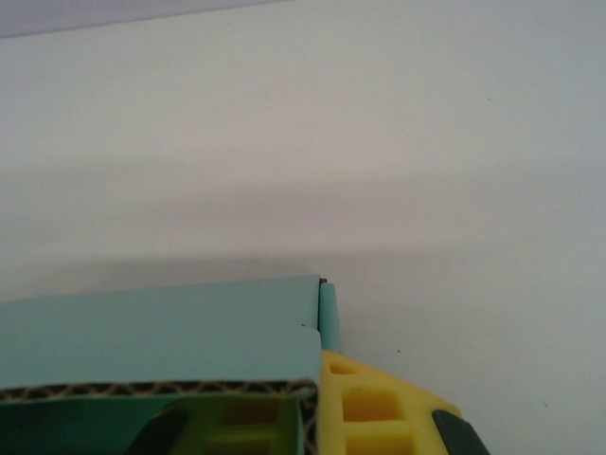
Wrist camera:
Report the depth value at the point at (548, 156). Approx. 226 millimeters
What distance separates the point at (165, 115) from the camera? Approx. 314 millimeters
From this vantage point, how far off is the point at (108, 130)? Approx. 314 millimeters
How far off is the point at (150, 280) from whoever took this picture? Approx. 217 millimeters
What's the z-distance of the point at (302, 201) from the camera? Approx. 235 millimeters
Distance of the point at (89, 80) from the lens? Approx. 371 millimeters
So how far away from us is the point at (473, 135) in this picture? Approx. 247 millimeters
